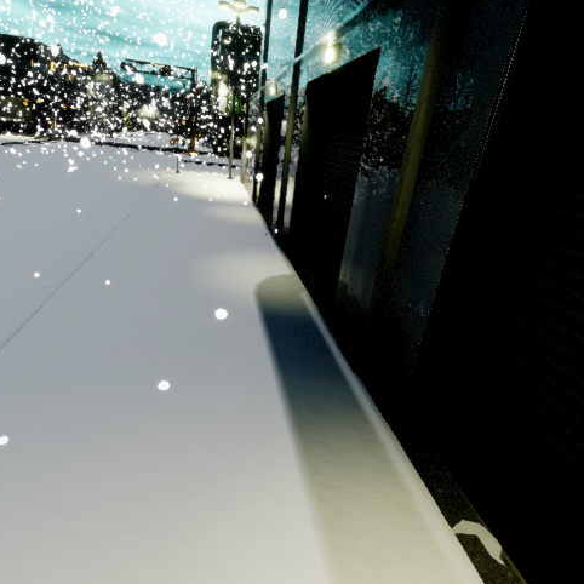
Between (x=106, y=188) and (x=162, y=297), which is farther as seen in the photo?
(x=106, y=188)

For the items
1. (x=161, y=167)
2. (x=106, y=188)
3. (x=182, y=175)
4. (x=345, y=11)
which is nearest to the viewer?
(x=345, y=11)

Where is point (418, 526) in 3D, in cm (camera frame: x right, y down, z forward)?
(114, 213, 338)

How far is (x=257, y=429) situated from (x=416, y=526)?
1855 mm

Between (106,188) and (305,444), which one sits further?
(106,188)

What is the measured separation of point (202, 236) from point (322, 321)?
6.40m

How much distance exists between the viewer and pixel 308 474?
3.76m

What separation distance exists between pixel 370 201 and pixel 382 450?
3285 millimetres

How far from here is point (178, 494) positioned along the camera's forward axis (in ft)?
10.9

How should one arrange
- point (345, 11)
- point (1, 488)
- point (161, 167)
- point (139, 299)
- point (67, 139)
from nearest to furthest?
point (1, 488) → point (139, 299) → point (345, 11) → point (161, 167) → point (67, 139)

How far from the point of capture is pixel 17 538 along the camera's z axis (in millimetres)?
2754

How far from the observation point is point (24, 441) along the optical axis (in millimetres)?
3661

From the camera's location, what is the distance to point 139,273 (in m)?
8.54

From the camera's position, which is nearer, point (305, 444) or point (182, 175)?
point (305, 444)

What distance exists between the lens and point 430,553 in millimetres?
3131

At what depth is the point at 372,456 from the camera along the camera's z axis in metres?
4.13

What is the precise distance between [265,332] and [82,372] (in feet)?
9.46

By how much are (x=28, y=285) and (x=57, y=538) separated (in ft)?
21.5

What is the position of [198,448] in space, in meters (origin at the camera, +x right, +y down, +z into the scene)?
(-0.99, 1.65, 3.88)

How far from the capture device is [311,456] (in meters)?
4.00

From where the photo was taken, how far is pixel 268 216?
57.5 ft

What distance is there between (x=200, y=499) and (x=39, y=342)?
3.71m

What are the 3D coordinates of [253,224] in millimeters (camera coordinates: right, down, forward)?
(-1481, -2458, 14873)
